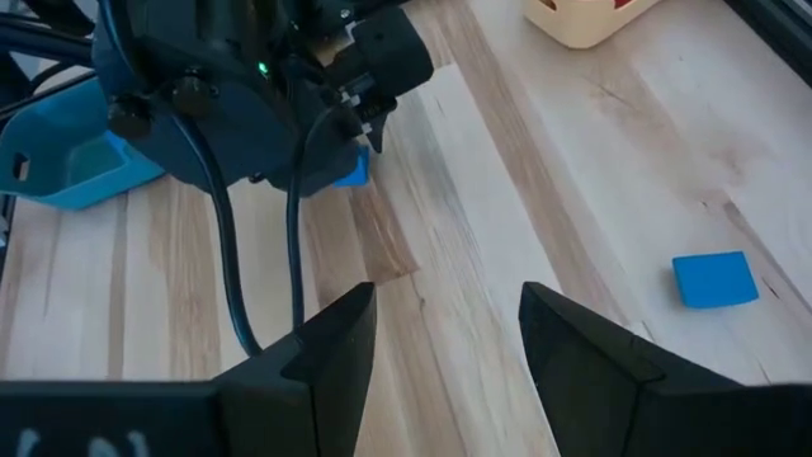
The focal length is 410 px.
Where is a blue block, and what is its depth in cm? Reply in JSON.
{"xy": [714, 277], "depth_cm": 24.9}
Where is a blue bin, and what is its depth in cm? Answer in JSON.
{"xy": [85, 165], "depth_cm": 43.7}
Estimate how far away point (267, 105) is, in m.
0.17
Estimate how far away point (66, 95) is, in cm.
40.5
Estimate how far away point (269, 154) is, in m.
0.19
